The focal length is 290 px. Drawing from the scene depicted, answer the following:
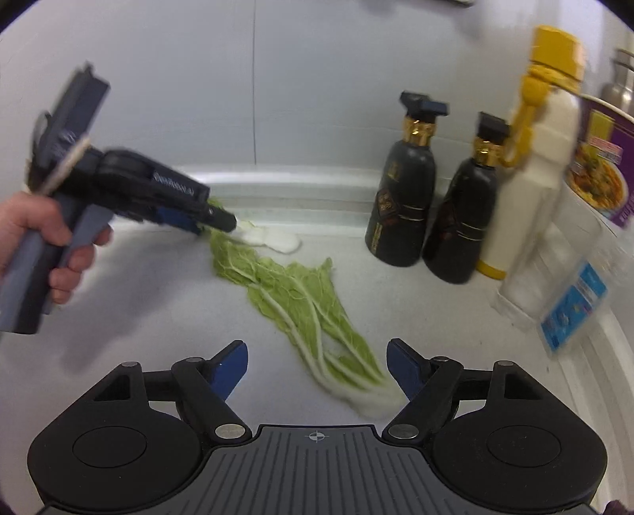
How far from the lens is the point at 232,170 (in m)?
0.28

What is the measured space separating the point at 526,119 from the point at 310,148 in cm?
19.5

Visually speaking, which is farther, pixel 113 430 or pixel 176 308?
pixel 176 308

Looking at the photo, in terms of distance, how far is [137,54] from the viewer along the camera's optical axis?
7.49 inches

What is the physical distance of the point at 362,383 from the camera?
0.569 feet

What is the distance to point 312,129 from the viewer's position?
0.25 m

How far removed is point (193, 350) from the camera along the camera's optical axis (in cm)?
17.9

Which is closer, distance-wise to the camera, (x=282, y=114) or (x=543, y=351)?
(x=543, y=351)

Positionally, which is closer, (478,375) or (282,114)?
(478,375)

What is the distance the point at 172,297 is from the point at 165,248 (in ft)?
0.21

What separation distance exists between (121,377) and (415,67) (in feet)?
0.96

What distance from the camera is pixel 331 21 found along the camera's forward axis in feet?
0.60

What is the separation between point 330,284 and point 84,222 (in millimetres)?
185

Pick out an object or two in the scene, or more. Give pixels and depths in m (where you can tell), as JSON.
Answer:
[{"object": "yellow cap", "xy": [556, 53]}, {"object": "clear plastic pack", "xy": [555, 285]}, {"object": "white counter", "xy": [139, 317], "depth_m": 0.191}, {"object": "purple printed cup", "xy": [602, 166]}]

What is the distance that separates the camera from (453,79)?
20.8 centimetres

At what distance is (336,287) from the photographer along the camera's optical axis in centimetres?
23.2

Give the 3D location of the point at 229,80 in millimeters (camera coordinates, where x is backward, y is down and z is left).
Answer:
(-221, -177, 81)

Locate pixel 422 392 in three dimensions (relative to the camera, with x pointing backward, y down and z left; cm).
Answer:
(-7.3, 3.2, -2.8)
